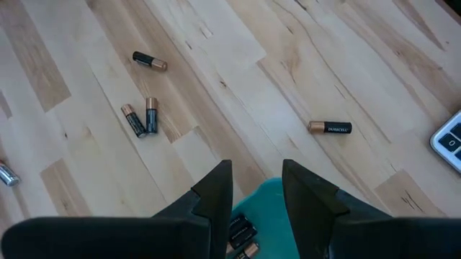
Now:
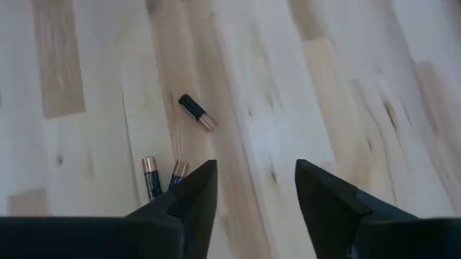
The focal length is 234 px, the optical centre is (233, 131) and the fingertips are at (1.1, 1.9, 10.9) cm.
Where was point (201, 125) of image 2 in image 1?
[156, 70]
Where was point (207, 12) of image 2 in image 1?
out of view
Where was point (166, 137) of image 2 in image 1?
[133, 88]
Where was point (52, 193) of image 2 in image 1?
[69, 160]
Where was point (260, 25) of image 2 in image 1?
out of view
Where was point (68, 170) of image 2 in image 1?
[73, 140]
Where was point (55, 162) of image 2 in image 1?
[62, 137]
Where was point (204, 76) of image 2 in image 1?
[146, 35]
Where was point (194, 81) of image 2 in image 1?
[142, 42]
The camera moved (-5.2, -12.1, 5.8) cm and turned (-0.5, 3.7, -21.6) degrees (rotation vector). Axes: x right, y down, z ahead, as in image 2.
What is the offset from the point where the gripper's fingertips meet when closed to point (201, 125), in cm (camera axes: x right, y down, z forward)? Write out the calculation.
In image 1: (156, 70)
Lens distortion: small
With the camera's turn undone = (156, 70) rotated by (0.5, -3.7, 21.6) degrees = (168, 39)
Disparity in y = 39 − 125 = -86 px
Pixels from centre = 39 − 131 = -92 px
Depth = (focal length × move down − pixels from centre × move ahead) / disparity = (234 × (-12.1) − (-92) × 5.8) / (-86) = (-2831.4 − (-533.6)) / (-86) = -2297.8 / (-86) = 26.7 cm
Right of the camera = (x − centre x) × depth / focal length = (201 − 233) × 26.7 / 234 = -3.7 cm
Down from the camera = (y − centre y) × depth / focal length = (125 − 131) × 26.7 / 234 = -0.7 cm
Offset = (right, down, depth) − fingertips = (-3.7, -0.7, 26.7) − (1.1, 1.9, 10.9) = (-4.8, -2.6, 15.8) cm
Between the fingers? no
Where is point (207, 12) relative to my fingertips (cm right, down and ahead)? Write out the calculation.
In image 1: out of view, so can't triangulate
Estimated depth ≈ 29.4 cm
Right of the camera ≈ -3.3 cm
Down from the camera ≈ -15.1 cm
Offset = (right, down, depth) − fingertips = (-3.3, -15.1, 29.4) − (1.1, 1.9, 10.9) = (-4.4, -17.0, 18.5) cm
Between the fingers? no
